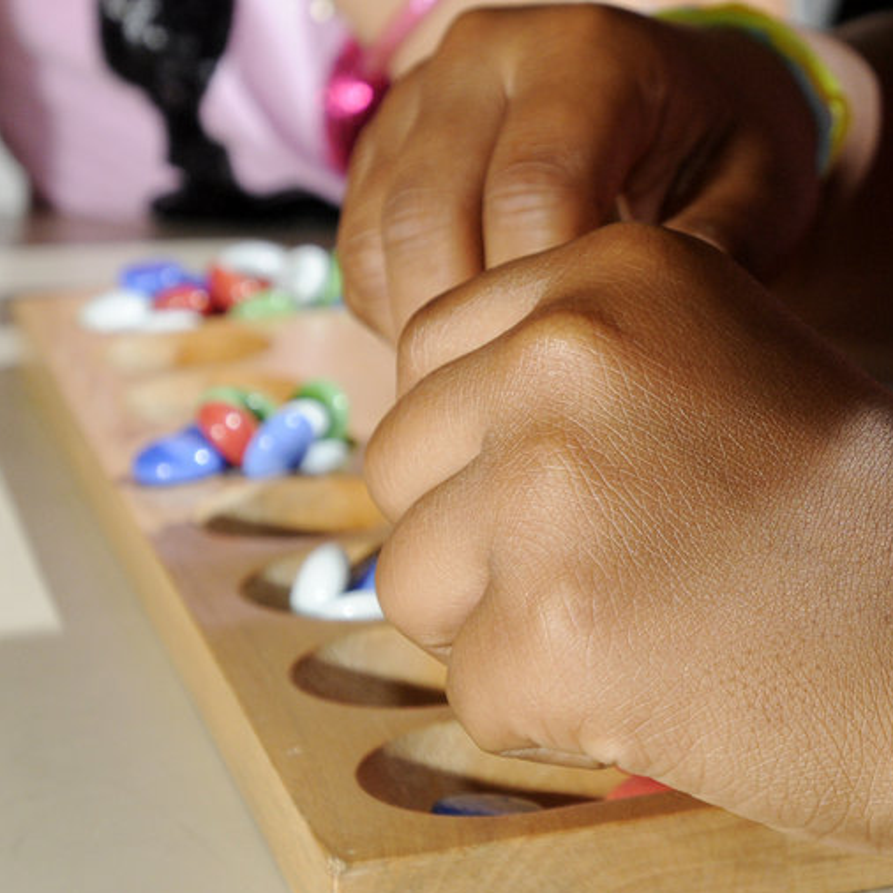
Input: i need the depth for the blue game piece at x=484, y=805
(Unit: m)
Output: Looks like 0.329 m.
